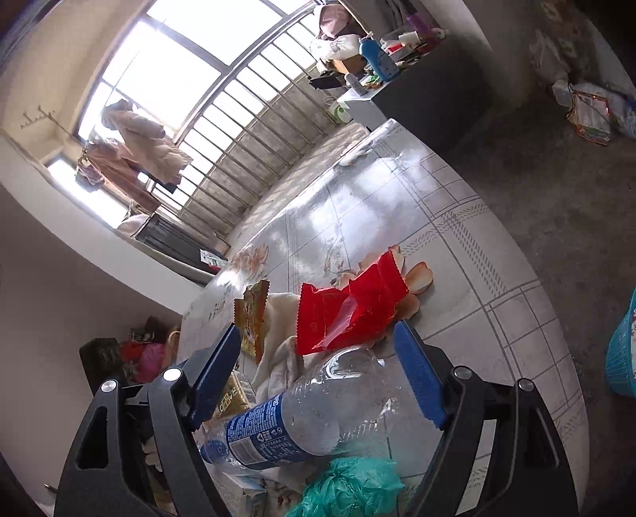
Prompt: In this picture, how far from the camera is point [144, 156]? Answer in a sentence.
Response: From the viewpoint of this photo, point [144, 156] is 132.9 cm away.

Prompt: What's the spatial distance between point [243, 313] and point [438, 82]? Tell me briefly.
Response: The Euclidean distance from point [243, 313] to point [438, 82] measures 104.6 cm.

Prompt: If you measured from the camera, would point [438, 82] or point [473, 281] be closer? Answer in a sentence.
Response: In this photo, of point [438, 82] and point [473, 281], the one closer to the camera is point [473, 281].

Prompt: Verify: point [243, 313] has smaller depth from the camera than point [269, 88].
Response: yes

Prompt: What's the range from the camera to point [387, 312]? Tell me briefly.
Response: Along the camera's viewing axis, point [387, 312] is 18.4 cm out.

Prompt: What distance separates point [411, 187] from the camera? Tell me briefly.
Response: The distance between the lens and point [411, 187] is 25.7 cm.

